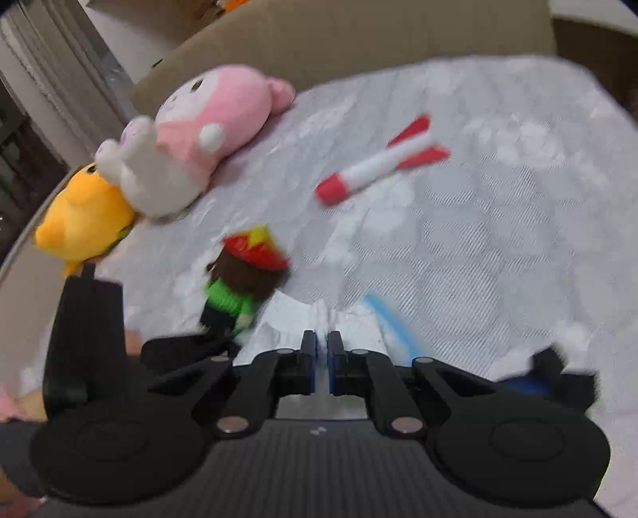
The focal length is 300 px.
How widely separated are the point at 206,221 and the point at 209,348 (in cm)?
32.6

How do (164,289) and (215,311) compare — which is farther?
(164,289)

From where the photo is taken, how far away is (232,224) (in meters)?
0.43

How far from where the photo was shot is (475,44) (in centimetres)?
49.6

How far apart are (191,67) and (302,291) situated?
92.4cm

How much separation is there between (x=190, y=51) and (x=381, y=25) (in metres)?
0.60

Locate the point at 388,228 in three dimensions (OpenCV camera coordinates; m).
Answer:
(0.069, -0.042, 0.302)

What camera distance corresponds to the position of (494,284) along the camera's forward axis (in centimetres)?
21.9

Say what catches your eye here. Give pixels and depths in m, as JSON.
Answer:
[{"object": "pink plush", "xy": [211, 119], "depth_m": 0.488}, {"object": "knitted doll", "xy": [239, 287], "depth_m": 0.281}, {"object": "beige cardboard wall", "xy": [359, 36], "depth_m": 0.583}, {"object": "orange plush", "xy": [83, 219], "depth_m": 0.523}]

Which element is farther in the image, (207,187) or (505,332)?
(207,187)

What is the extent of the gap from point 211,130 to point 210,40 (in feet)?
1.76

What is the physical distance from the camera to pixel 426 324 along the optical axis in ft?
0.74

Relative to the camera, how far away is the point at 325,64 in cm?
67.1

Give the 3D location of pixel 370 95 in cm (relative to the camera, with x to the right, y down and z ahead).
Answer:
(10.0, -36.0, 53.9)

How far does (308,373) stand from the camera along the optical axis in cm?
9.5

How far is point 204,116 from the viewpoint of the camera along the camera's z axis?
484mm

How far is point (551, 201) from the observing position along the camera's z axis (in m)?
0.23
